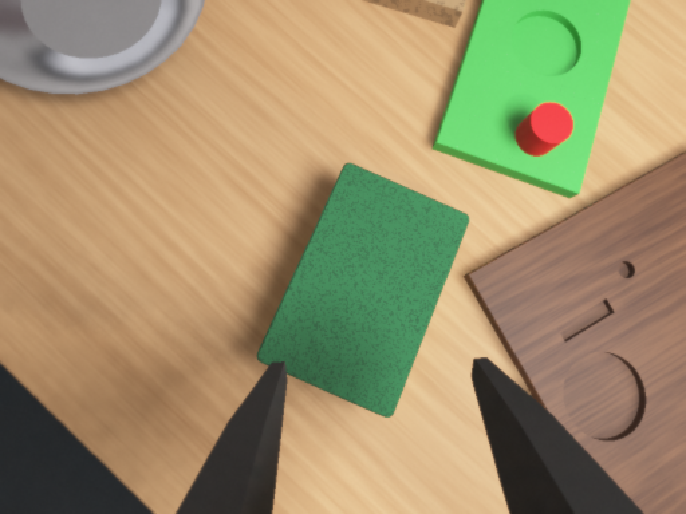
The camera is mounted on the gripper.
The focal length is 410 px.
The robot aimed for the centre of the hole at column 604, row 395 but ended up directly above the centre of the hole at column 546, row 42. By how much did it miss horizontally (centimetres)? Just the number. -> 21
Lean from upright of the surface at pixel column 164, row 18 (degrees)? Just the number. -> 62
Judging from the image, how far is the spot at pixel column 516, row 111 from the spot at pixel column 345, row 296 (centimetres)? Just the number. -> 15
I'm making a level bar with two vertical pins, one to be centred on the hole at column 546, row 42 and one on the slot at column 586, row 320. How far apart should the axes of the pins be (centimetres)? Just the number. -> 17
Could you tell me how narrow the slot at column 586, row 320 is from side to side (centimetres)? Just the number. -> 1
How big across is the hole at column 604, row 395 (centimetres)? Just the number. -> 5
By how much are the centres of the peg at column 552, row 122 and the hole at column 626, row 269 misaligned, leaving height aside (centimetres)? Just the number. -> 9
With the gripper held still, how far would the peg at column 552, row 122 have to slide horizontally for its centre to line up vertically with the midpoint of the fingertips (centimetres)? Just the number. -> 16
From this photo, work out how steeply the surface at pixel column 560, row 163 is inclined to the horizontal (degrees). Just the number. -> 0
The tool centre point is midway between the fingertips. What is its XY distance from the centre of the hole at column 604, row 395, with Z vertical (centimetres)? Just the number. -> 14
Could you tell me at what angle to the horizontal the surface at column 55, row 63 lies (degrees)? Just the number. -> 29
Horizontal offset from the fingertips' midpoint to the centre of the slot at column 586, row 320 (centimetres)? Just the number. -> 13
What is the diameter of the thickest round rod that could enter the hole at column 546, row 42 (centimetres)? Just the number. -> 4
